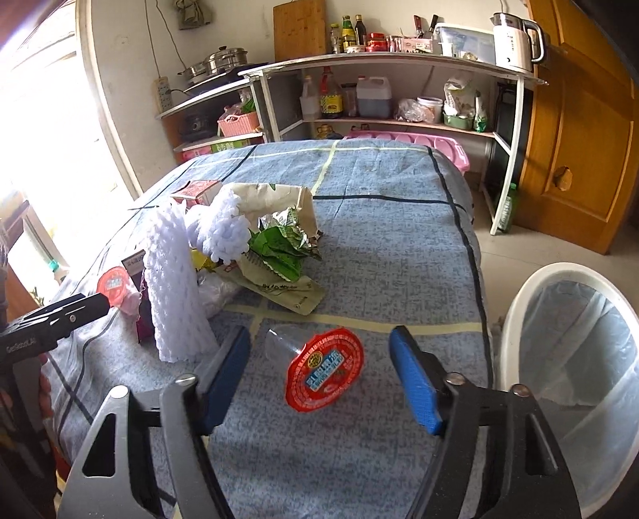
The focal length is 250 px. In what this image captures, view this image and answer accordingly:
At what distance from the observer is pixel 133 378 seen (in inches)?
5.26

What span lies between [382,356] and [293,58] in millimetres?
1414

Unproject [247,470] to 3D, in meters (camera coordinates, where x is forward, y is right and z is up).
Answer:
(0.094, -0.038, -0.108)

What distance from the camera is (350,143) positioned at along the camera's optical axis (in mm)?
378

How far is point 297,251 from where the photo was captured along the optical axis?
172 mm

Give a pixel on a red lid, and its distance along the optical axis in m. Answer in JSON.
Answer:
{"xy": [324, 367], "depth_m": 0.106}

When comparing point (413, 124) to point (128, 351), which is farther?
point (413, 124)

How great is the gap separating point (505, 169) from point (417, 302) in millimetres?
1078

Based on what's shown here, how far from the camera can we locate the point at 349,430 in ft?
0.349

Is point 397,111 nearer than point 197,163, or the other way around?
point 197,163

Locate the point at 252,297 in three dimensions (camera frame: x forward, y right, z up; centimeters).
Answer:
(18.4, -5.0, -2.2)

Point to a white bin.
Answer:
(567, 359)

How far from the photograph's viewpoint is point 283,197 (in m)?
0.184

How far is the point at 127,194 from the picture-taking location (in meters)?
1.068

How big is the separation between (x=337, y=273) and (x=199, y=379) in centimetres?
13.1

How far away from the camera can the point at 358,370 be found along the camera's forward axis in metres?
0.124

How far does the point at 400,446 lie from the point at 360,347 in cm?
5.9

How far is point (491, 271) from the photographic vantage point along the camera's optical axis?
0.767 metres
